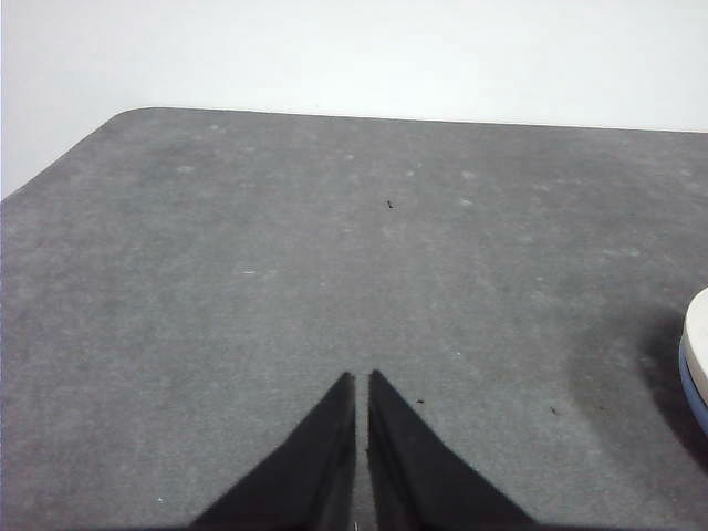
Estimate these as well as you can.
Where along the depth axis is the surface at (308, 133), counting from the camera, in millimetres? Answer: About 647 mm.
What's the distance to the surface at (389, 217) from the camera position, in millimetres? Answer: Depth: 460 mm.
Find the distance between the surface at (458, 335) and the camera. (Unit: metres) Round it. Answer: It's about 0.32 m away.
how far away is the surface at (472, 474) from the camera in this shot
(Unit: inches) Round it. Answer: Roughly 3 in.
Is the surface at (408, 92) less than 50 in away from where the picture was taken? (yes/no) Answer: Yes.
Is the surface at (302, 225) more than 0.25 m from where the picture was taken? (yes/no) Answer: Yes.
